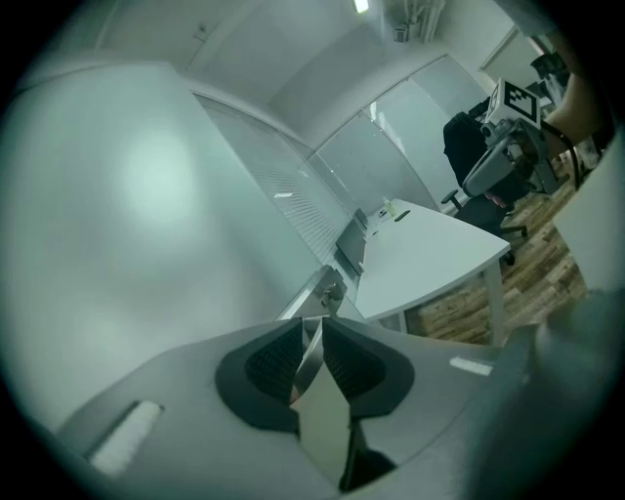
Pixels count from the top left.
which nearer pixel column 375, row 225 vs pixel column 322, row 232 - pixel column 322, row 232
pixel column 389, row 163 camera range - 207.4 cm
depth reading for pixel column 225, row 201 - 40.3 cm
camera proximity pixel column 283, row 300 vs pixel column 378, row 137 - pixel column 283, row 300
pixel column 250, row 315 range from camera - 29.6 cm
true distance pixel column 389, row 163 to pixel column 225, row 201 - 257.2 cm
